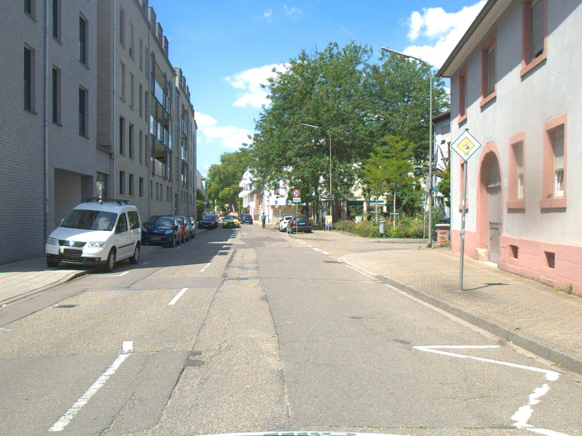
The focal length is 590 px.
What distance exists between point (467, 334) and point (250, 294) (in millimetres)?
4584

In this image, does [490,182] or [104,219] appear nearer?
[490,182]

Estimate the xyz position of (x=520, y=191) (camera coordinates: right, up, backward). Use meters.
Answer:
(5.84, 0.64, -15.10)

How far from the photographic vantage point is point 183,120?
68.3 meters

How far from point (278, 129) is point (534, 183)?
1645 inches

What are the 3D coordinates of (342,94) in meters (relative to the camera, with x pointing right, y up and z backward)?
(4.58, 10.49, -52.38)

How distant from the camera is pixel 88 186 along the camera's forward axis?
86.2 ft

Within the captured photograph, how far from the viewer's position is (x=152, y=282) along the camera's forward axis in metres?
13.5

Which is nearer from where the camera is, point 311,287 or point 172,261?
point 311,287

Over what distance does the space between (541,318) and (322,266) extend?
10.1 metres

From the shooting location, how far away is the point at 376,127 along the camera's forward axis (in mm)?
53351

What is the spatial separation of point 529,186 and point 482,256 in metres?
5.12

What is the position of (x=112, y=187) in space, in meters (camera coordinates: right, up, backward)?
(-9.15, 1.50, -29.99)

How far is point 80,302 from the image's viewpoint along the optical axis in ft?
35.5

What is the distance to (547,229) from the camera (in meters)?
12.4

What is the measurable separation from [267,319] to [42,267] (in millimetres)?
9901

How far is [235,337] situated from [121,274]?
363 inches

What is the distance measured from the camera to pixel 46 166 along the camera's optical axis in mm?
19815

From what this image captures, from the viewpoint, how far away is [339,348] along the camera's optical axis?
273 inches

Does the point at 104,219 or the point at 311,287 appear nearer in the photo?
the point at 311,287

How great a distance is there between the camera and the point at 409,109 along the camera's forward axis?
52.6m

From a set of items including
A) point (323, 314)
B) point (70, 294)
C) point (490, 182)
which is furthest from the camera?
point (490, 182)

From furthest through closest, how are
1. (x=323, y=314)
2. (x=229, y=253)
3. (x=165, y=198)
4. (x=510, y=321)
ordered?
(x=165, y=198)
(x=229, y=253)
(x=323, y=314)
(x=510, y=321)
